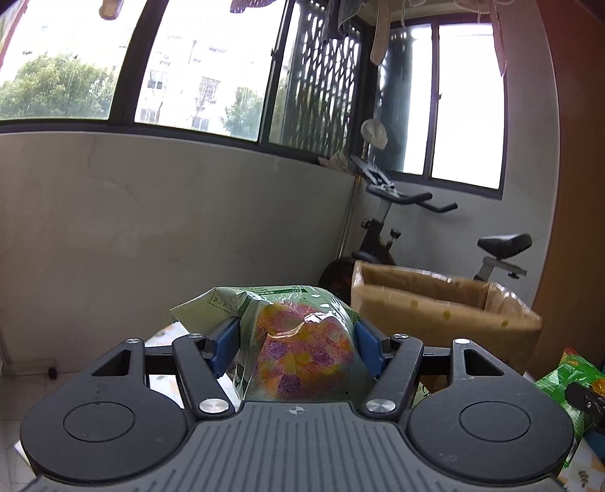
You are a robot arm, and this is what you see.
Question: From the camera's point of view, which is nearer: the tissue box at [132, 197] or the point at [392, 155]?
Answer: I can't answer that: there isn't a tissue box in the photo.

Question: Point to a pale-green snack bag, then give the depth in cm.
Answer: [303, 341], 11.5 cm

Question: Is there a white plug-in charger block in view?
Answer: no

